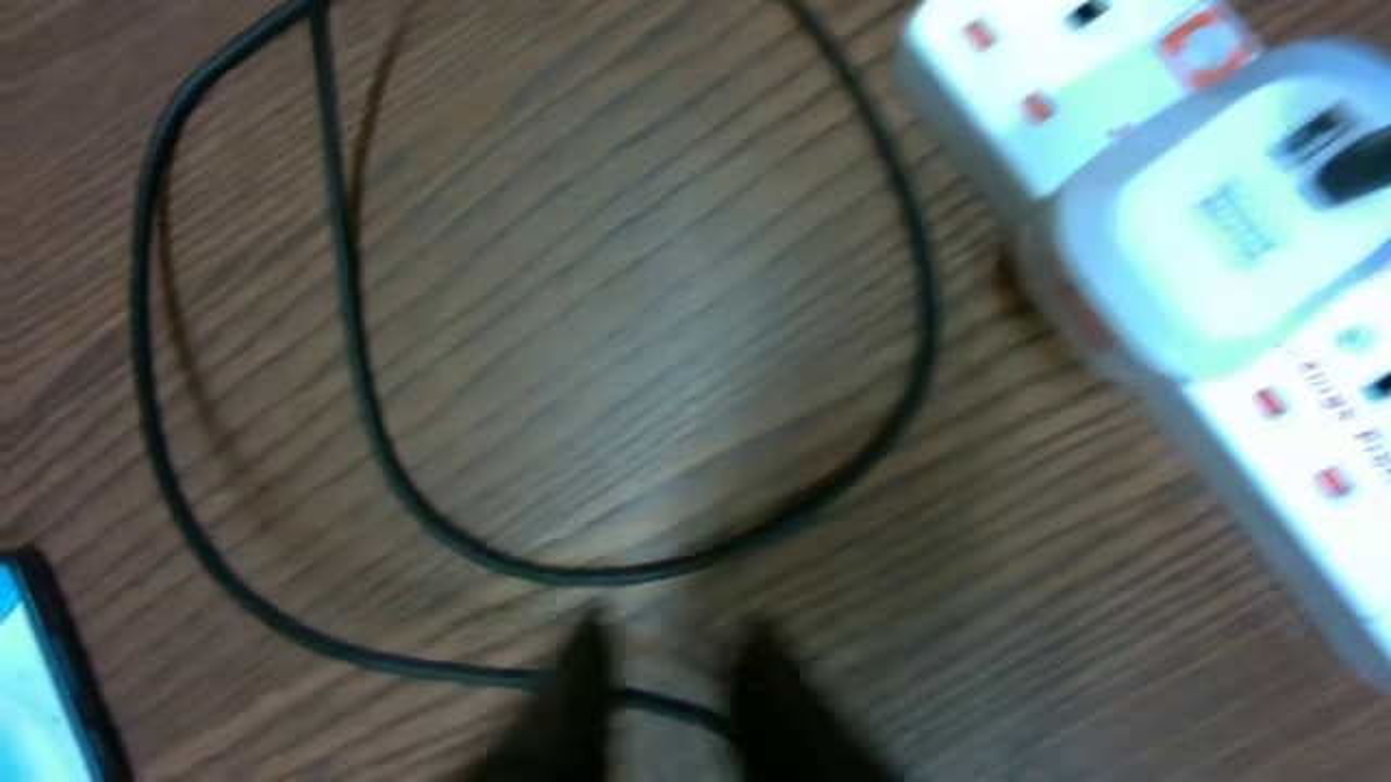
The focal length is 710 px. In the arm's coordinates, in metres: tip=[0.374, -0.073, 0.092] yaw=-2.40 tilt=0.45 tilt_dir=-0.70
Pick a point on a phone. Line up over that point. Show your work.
Phone: pixel (59, 741)
Where the gripper would land: (713, 520)
Gap right in the picture ≈ -0.186 m
Gap up in the picture ≈ -0.067 m
Picture right, in the arm's axes = (cos(yaw), sin(yaw)) = (cos(-2.40), sin(-2.40)) = (-0.737, -0.675)
Picture up, in the arm's axes = (-sin(yaw), cos(yaw)) = (0.675, -0.737)
Move = gap right * picture right + gap up * picture up = -0.186 * (-0.737, -0.675) + (-0.067) * (0.675, -0.737) = (0.092, 0.175) m
Target = tip + move = (0.374, -0.073) + (0.092, 0.175) = (0.466, 0.102) m
Length of the move = sqrt(0.092^2 + 0.175^2) = 0.198 m
Already lined up (within 0.02 m)? 0.198 >= 0.02, so no
